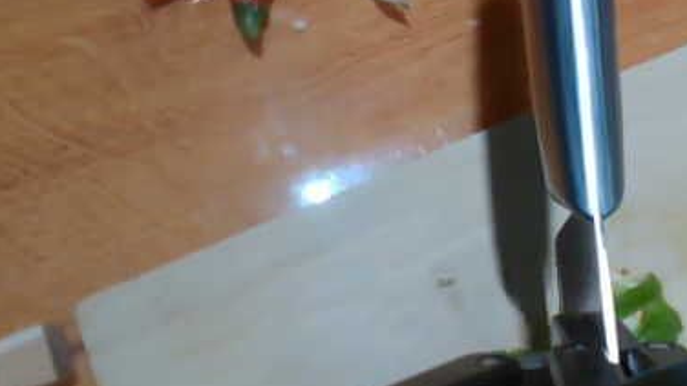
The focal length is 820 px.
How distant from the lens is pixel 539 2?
17.9 cm

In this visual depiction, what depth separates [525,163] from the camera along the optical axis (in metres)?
0.289

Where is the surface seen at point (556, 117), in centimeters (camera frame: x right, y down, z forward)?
(4.6, -1.6, 17.6)

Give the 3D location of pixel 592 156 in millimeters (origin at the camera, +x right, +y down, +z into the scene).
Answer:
(53, -8, 172)

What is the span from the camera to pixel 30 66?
1.032 ft

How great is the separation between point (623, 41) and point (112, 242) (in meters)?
0.205

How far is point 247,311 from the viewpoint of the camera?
280 mm

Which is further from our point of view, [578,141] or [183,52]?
[183,52]

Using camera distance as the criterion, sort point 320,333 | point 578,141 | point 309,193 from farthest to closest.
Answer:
1. point 309,193
2. point 320,333
3. point 578,141

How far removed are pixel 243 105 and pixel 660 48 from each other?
0.163 meters

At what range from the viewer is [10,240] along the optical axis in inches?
11.93

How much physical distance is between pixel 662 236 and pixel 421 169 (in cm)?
8.9

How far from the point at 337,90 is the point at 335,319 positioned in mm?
86

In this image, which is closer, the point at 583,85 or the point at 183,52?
the point at 583,85

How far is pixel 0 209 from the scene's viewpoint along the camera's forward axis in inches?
12.01

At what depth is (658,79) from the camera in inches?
11.34

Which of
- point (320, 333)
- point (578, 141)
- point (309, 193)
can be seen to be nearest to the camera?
point (578, 141)

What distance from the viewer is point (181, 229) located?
0.992 feet

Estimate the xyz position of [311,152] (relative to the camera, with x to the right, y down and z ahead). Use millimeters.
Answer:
(-12, -15, 307)

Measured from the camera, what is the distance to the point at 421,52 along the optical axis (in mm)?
314

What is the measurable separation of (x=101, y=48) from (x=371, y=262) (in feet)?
0.422

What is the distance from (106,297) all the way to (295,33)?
115 mm

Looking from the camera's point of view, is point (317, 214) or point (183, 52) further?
point (183, 52)
